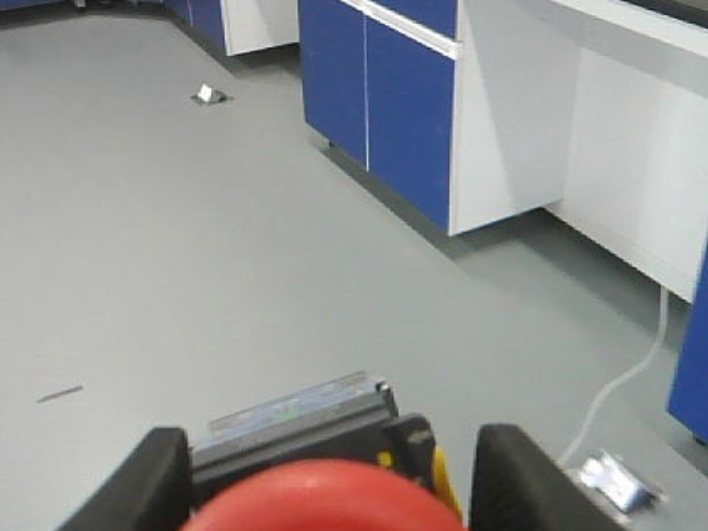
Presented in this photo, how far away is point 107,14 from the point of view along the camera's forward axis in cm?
367.1

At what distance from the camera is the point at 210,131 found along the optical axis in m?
2.622

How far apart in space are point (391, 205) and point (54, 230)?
0.872 metres

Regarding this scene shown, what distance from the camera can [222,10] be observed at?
2.951m

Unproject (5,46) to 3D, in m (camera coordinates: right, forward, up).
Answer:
(-1.400, 3.367, 0.881)

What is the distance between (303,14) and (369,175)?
473 mm

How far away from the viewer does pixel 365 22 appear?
2007 mm

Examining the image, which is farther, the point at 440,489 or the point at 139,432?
the point at 139,432

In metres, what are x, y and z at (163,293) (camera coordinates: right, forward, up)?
(-0.435, 1.896, -0.064)

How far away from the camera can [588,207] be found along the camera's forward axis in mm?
2011

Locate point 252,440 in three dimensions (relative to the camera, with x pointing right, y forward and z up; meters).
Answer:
(-0.020, 0.163, -0.034)

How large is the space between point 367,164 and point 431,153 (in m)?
0.345

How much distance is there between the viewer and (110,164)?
2449 millimetres

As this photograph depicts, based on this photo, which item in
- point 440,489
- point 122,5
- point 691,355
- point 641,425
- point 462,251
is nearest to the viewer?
point 440,489

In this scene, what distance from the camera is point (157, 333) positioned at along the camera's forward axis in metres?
1.775

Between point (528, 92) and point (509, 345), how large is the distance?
1.839 ft

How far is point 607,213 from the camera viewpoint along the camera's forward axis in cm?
196.5

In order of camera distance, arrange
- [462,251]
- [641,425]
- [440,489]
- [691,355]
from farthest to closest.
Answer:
[462,251] > [641,425] > [691,355] > [440,489]

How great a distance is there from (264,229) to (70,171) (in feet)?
2.279

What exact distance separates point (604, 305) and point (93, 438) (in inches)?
42.50

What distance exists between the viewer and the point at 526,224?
2.098 metres

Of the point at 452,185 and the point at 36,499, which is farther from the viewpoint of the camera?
the point at 452,185
